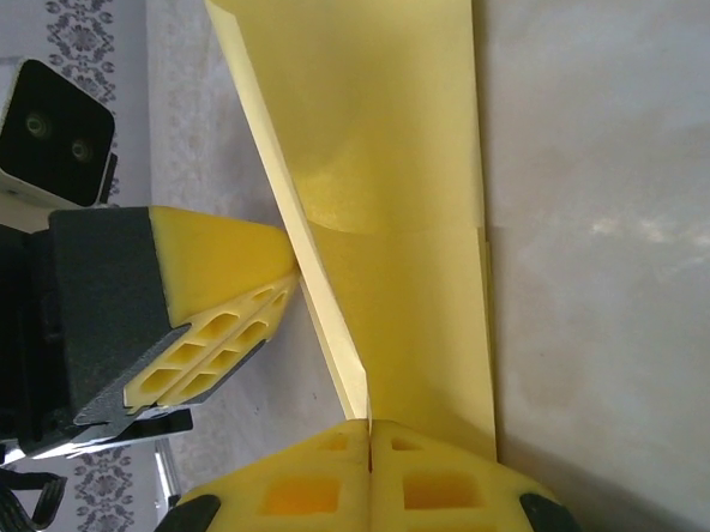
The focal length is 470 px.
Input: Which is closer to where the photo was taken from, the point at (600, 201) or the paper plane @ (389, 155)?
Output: point at (600, 201)
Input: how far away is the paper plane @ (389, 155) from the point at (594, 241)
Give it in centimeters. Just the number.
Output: 4.8
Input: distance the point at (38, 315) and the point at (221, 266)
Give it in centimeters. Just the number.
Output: 5.7
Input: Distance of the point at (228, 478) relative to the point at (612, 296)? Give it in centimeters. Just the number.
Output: 5.9
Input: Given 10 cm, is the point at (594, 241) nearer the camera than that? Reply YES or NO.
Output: YES
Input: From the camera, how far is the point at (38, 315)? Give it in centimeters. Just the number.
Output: 13.5
